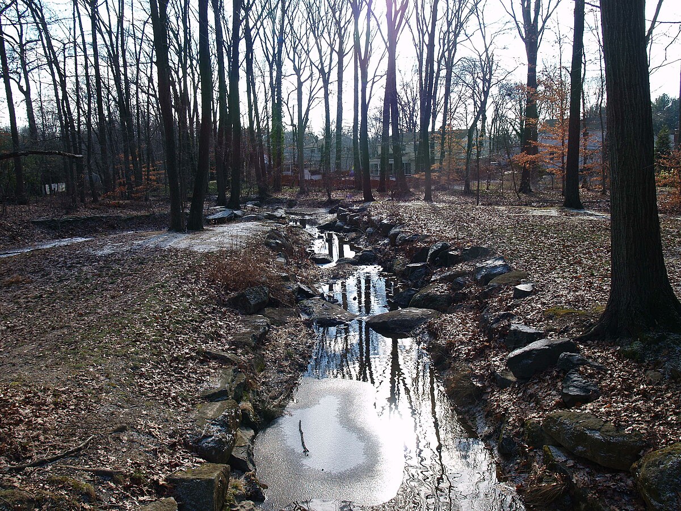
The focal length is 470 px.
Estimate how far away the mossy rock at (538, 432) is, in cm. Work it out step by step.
Opposite edges: (530, 419), (550, 445)
Physical size ≈ 32.3 cm
Size in pixels = √((550 − 530)² + (445 − 419)²) = 33 px
Distance from the camera = focal length × physical size / size in pixels = 470 × 32.3 / 33 = 460.0 cm
